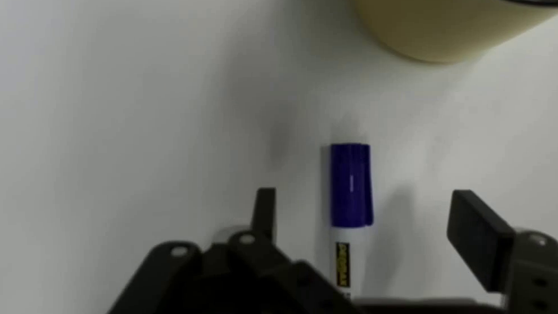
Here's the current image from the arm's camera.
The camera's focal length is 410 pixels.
Input: Give an estimate of the distance between point <520, 90> and the blue marker at pixel <351, 210>. Measure in cm. Leave out the unit.
Output: 10.2
Input: Give an estimate of the distance between the black label at pixel <342, 265> and the blue cap at pixel <350, 184>. Measure in cm. Leave out the unit.
Output: 3.9
Input: Give an estimate of the distance between point <153, 102> and point <301, 55>. Measure in cm. Leave out the unit.
Output: 7.4
Input: Give an estimate of the distance between point <232, 98> and point <432, 250>. Measure in cm. Leave out the unit.
Output: 12.0
Input: Give an estimate of the distance between point <94, 293> and point <21, 96>. Measure in cm. Leave out the unit.
Output: 9.9
